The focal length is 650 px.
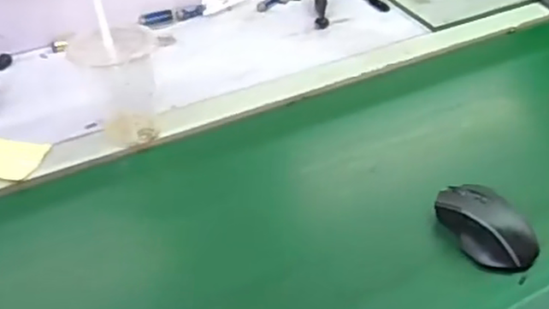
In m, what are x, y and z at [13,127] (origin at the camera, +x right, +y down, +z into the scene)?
(-0.320, -0.032, 0.839)

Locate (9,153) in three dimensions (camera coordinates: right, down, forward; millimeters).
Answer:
(-305, 0, 788)

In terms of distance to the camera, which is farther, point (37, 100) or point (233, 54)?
point (233, 54)

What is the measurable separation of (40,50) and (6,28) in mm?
53

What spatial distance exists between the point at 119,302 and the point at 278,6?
527 mm

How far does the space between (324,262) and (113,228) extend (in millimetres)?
282

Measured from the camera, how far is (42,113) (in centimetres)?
84.6

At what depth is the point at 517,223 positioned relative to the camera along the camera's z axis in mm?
634

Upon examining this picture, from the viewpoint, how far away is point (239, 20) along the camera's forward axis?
1.049 m

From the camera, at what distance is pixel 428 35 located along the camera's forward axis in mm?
972

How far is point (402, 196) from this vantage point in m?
0.889

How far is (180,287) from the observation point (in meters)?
0.872

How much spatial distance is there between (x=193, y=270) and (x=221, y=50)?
339mm

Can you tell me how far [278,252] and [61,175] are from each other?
0.977ft

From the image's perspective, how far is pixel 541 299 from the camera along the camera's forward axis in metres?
0.594

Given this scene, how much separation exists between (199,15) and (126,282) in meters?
0.433

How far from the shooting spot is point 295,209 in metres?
0.909

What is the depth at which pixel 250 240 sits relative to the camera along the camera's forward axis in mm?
898

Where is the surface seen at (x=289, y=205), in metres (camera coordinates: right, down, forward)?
(0.022, 0.072, 0.909)

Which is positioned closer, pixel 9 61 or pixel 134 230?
pixel 134 230
